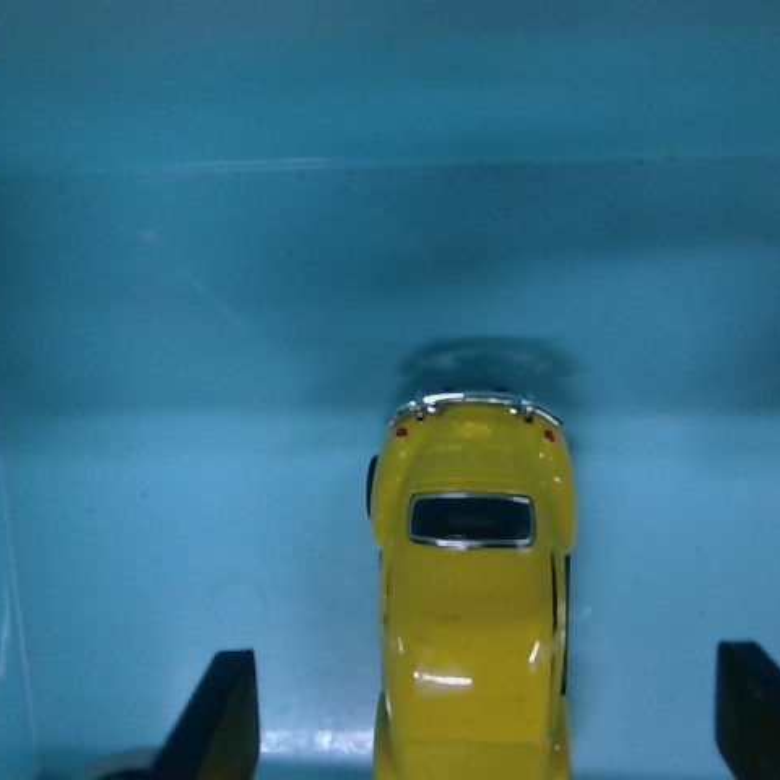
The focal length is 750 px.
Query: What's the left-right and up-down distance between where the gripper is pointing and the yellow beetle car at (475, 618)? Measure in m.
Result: Left by 0.002 m and up by 0.010 m.
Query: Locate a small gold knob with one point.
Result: Small gold knob not found.
